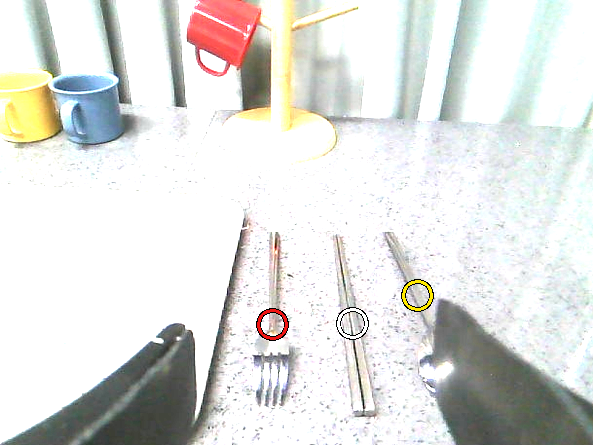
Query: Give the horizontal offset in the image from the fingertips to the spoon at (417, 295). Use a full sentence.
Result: The lateral shift required before the jaws line up with the spoon at (417, 295) is 8.4 cm to the right.
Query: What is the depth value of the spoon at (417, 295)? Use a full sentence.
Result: Judging by eye, the spoon at (417, 295) is 39.3 cm from the camera.
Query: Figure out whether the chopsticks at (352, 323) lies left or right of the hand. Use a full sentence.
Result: From the hand's current position, the chopsticks at (352, 323) are to the right.
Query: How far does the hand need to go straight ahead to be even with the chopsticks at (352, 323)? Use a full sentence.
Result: The remaining forward travel before the fingers are even with the chopsticks at (352, 323) is 21.7 cm.
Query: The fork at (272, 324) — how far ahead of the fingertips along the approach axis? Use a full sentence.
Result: Along the tool axis, the fork at (272, 324) sits beyond the tool tip by 21.0 cm.
